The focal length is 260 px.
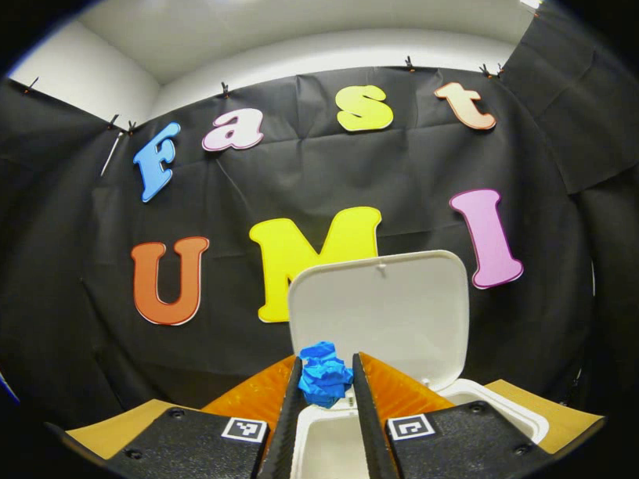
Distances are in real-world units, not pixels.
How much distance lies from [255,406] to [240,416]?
0.010 meters

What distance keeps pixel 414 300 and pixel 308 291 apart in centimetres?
10.5

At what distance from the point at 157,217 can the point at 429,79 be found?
1149mm

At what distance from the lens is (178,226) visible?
2.226 feet

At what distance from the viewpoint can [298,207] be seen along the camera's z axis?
65.6 cm

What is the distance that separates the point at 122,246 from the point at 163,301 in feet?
0.899

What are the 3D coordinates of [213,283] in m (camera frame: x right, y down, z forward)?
(-0.286, 0.132, 0.621)

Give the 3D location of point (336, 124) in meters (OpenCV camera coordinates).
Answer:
(0.050, -0.417, 0.724)

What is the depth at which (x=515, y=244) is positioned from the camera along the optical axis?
1.760 feet

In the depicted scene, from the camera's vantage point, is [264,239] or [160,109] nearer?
[264,239]

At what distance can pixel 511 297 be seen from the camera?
51.2cm

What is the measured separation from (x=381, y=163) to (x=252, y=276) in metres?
0.501

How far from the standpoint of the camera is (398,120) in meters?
0.707

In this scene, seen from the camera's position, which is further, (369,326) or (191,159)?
(191,159)

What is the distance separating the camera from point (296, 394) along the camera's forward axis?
0.325 ft

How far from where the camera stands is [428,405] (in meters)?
0.074

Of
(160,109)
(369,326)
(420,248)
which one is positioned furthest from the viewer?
(160,109)

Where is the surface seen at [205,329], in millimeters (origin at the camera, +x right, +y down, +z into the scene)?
(-305, 268, 576)

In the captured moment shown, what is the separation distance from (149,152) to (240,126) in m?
0.384

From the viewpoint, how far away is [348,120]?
722 mm

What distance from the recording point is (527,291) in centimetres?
50.8

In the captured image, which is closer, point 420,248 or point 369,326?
point 369,326

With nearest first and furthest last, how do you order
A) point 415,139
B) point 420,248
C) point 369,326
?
1. point 369,326
2. point 420,248
3. point 415,139
